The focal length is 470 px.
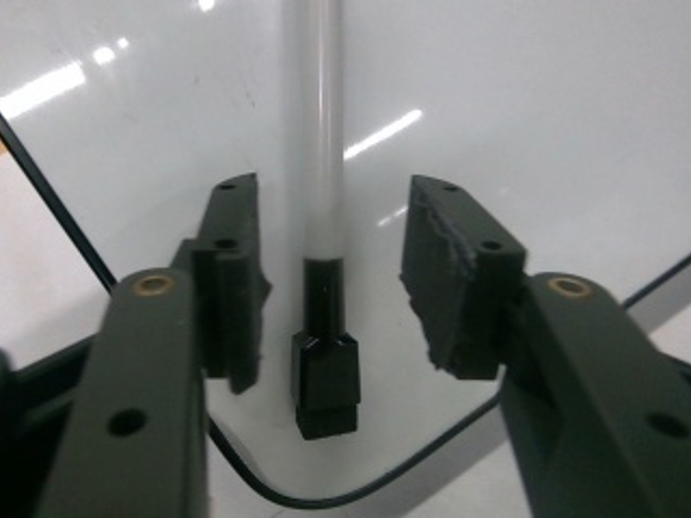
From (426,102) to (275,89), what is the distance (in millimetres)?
40

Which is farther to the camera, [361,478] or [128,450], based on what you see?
[361,478]

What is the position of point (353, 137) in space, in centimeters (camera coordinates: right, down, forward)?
(0.2, -3.1, 11.9)

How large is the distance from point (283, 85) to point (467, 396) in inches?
3.92

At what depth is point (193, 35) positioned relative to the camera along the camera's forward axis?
0.103 m

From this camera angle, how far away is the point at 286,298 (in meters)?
0.118

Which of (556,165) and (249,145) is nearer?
(249,145)

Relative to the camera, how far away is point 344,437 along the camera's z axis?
0.128 meters

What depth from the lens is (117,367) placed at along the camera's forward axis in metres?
0.059

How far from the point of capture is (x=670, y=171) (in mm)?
153

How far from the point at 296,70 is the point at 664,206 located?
121 millimetres

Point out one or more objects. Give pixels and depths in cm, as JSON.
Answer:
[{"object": "marker", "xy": [322, 216], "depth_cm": 11.4}]

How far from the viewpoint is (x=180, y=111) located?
0.105m

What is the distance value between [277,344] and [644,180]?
12.1 cm

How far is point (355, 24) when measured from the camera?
0.378 feet

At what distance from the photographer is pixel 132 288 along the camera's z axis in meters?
0.074

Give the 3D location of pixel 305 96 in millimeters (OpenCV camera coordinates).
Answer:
(-10, -39, 112)

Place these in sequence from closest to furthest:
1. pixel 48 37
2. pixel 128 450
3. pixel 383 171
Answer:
pixel 128 450
pixel 48 37
pixel 383 171
